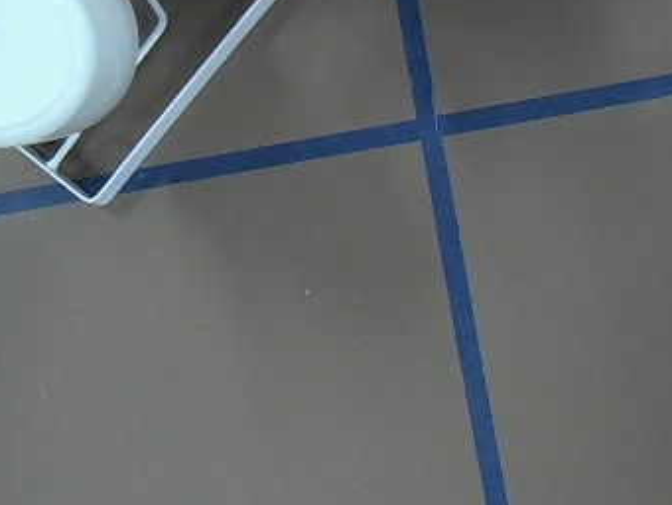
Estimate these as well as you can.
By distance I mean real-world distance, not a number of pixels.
* **straight-line distance the spot at x=347, y=365 to the spot at x=483, y=484:** 8.2 cm.
* **straight-line distance the spot at x=550, y=456 to the spot at x=322, y=72:** 20.4 cm.
* **straight-line distance the spot at x=123, y=164 to the spot at x=30, y=259:** 6.3 cm.
